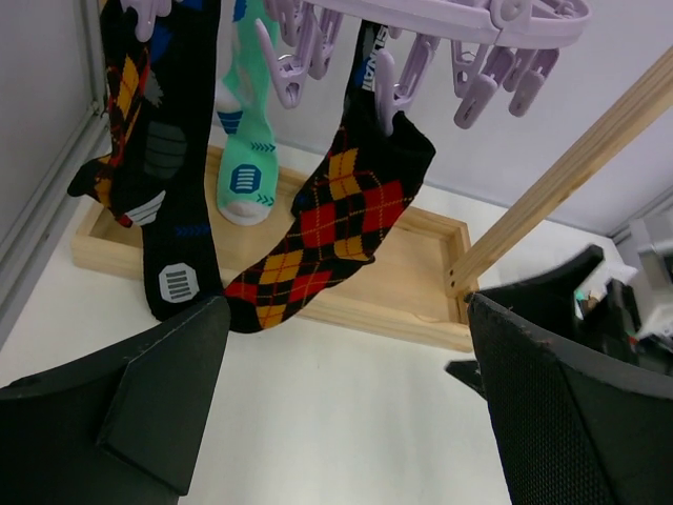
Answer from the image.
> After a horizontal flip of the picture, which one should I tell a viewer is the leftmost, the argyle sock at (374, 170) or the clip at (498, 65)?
The clip
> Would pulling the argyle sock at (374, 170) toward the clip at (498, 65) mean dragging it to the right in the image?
Yes
